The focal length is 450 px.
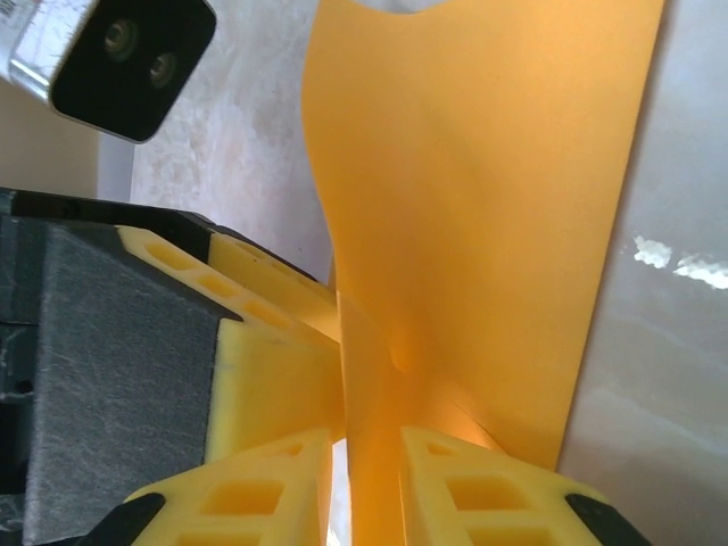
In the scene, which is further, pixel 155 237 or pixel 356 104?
pixel 356 104

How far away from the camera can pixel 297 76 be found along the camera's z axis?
0.603ft

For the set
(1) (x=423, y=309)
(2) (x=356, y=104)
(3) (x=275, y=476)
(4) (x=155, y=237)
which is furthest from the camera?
(2) (x=356, y=104)

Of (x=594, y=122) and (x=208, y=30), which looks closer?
(x=594, y=122)

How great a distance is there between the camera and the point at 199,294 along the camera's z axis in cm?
8.2

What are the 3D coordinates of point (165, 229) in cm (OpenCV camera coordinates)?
(-5.8, -1.4, 13.1)

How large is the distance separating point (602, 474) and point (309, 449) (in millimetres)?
53

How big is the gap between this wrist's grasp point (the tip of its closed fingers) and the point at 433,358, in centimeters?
3.1

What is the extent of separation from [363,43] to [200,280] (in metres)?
0.098

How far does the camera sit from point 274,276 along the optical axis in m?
0.132

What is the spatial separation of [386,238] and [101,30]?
0.270 ft

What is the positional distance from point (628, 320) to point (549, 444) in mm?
29

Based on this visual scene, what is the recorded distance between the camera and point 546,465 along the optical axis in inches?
3.48

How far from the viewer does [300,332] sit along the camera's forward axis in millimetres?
92

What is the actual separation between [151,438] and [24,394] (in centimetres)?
2.8

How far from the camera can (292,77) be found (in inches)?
7.36

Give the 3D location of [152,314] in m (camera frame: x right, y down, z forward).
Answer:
(-0.037, 0.006, 0.078)

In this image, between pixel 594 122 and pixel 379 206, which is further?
pixel 379 206

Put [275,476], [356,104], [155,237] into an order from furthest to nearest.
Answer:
1. [356,104]
2. [155,237]
3. [275,476]

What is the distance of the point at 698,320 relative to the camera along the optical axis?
0.226 feet

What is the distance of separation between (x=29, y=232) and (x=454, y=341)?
9.1 cm

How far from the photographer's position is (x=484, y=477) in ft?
0.228

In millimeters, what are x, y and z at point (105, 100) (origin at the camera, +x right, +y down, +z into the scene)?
(-59, -41, 101)

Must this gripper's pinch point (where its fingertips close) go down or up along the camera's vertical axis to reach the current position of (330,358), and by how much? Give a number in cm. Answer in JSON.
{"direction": "up", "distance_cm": 1.8}

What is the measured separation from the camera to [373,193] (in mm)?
137

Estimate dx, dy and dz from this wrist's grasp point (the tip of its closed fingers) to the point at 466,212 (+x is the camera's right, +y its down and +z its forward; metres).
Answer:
(0.024, -0.051, 0.014)

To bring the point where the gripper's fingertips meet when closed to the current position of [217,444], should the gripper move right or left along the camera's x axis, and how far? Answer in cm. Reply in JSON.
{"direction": "left", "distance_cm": 2.7}
